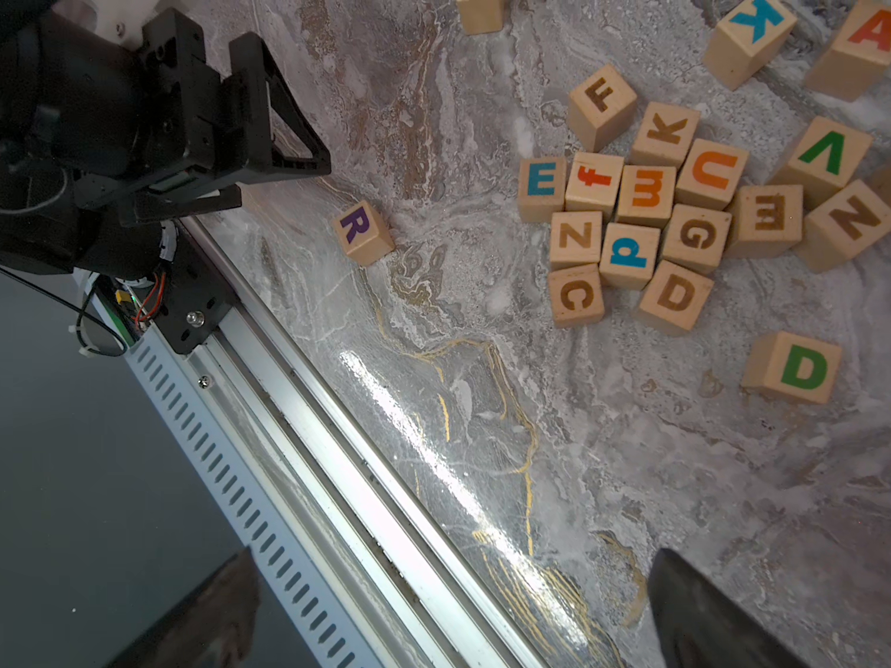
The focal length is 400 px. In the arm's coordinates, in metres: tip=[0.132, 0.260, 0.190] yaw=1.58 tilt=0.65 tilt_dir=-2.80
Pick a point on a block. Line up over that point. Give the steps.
Block: pixel (791, 364)
Spot straight below the gripper: (513, 469)
Offset right in the picture ≈ 0.149 m
Offset up in the picture ≈ 0.059 m
Picture right, in the arm's axes = (cos(yaw), sin(yaw)) = (cos(1.58), sin(1.58)) = (-0.009, 1.000)
Picture up, in the arm's axes = (-sin(yaw), cos(yaw)) = (-1.000, -0.009)
Move = offset right × picture right + offset up × picture up = 0.149 × (-0.009, 1.000) + 0.059 × (-1.000, -0.009) = (-0.060, 0.148) m
New position = tip + move = (0.132, 0.260) + (-0.060, 0.148) = (0.072, 0.408) m
Distance to move = √((-0.060)² + 0.148²) = 0.160 m
Lined up to begin with (within 0.02 m)? 0.160 ≥ 0.02, so no
